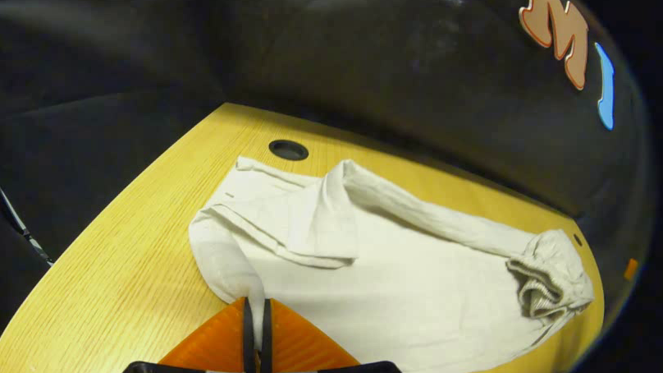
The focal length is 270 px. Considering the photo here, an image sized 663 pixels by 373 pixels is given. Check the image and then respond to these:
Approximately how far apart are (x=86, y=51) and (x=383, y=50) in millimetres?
185

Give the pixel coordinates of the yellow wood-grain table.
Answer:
[123,301]

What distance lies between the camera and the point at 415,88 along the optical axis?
150 mm

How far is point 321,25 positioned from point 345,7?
19 millimetres

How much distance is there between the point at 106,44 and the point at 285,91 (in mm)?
128

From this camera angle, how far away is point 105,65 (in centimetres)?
10.5

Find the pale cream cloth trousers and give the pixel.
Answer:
[391, 283]

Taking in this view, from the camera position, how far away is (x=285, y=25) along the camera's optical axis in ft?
0.389

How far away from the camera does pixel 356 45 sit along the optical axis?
5.08 inches

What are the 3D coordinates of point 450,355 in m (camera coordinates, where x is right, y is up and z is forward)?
(0.059, -0.080, 0.084)

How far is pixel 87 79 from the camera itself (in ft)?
0.335

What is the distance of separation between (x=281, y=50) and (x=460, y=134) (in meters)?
0.142

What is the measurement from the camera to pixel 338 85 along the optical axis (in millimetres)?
153

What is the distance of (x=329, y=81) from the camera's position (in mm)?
151

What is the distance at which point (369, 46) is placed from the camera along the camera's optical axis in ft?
0.422

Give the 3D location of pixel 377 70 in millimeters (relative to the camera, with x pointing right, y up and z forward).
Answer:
(31, 77, 142)

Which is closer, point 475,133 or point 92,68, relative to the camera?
point 92,68

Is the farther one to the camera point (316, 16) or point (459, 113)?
point (459, 113)
